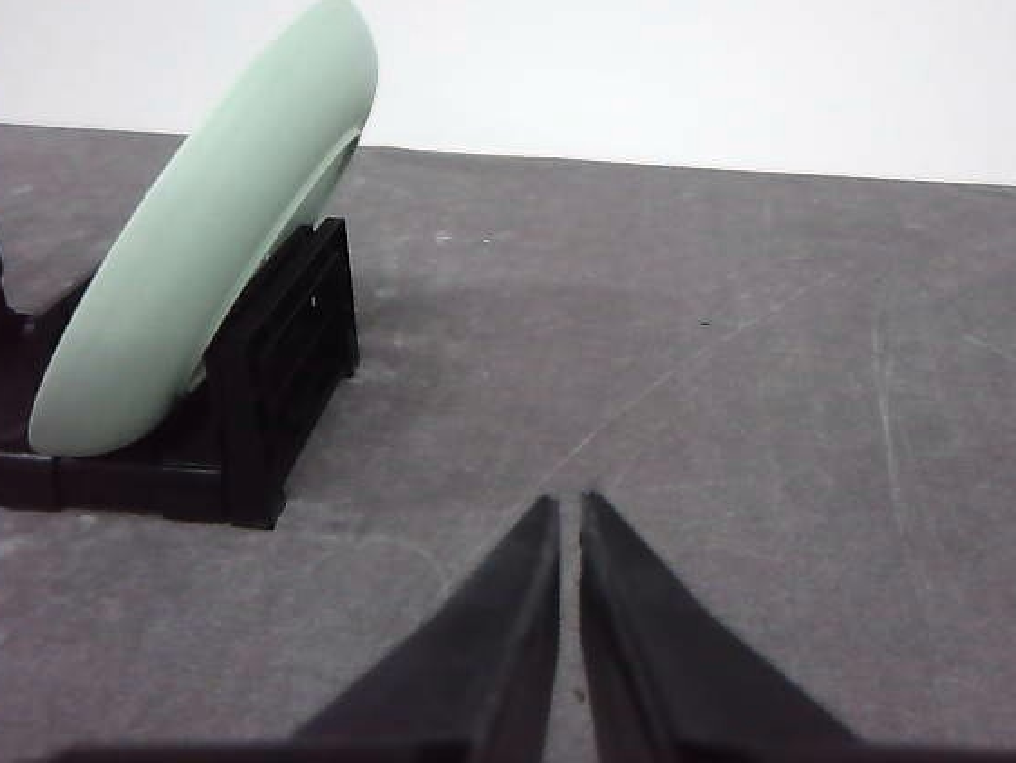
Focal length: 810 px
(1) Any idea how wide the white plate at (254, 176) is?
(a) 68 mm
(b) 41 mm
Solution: b
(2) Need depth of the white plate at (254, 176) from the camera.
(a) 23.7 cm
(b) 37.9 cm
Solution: a
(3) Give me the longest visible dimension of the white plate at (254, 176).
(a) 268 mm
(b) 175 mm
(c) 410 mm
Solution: b
